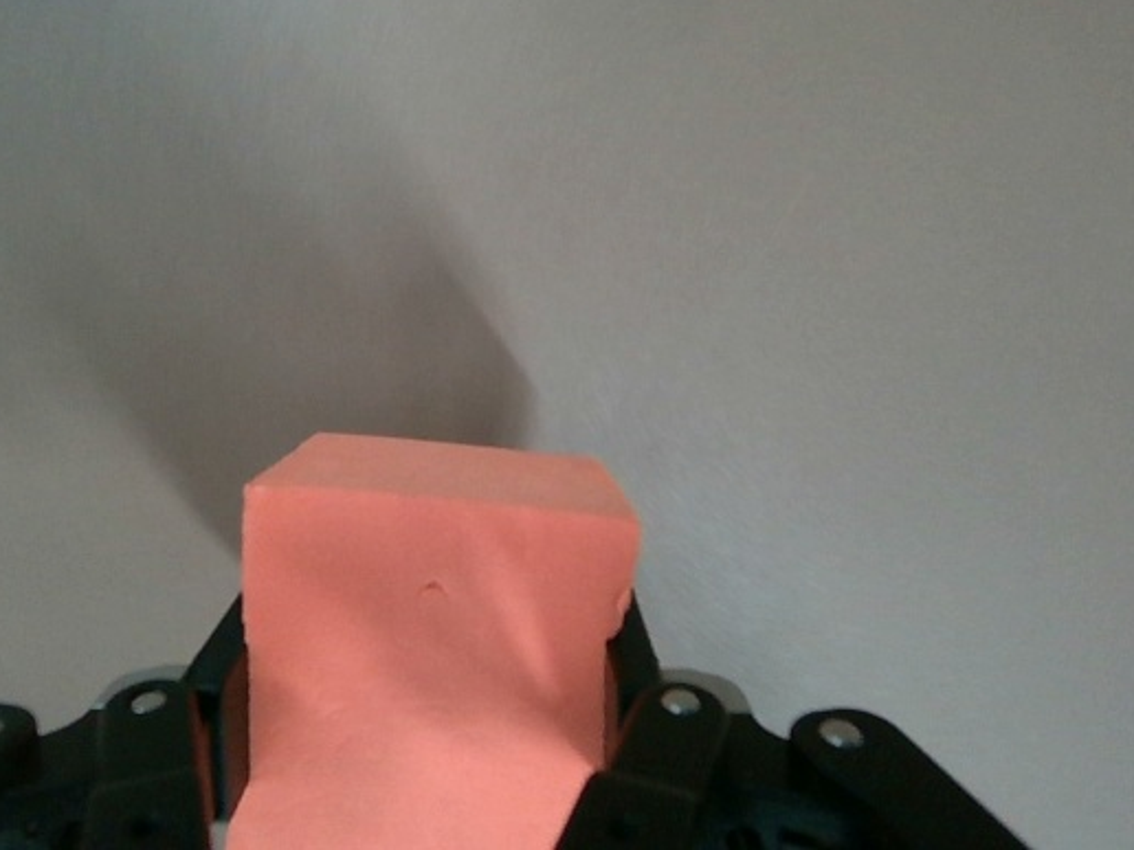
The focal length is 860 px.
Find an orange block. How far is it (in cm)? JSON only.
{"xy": [436, 587], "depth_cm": 12.4}
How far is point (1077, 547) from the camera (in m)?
0.236
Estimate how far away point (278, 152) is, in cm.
19.9
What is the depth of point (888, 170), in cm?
21.5
